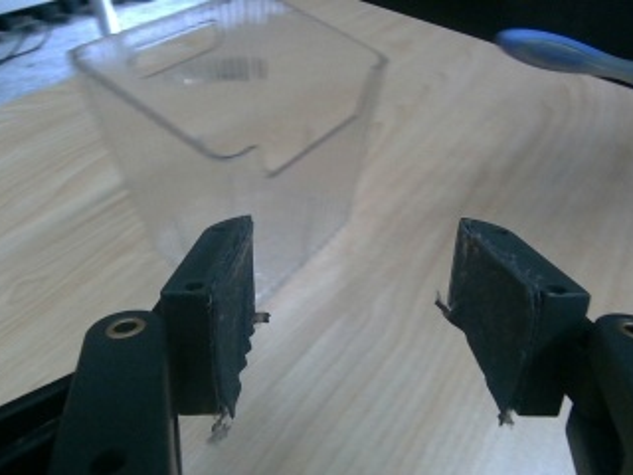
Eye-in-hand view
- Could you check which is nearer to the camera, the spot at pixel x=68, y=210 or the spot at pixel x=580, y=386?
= spot at pixel x=580, y=386
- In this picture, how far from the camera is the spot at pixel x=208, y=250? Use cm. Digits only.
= 8.7
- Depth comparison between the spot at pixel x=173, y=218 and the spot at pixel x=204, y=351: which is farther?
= spot at pixel x=173, y=218
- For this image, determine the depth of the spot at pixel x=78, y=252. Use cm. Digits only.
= 25.1
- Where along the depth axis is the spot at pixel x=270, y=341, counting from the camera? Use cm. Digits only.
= 21.7
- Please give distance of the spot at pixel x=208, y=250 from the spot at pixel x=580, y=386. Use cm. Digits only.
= 7.1
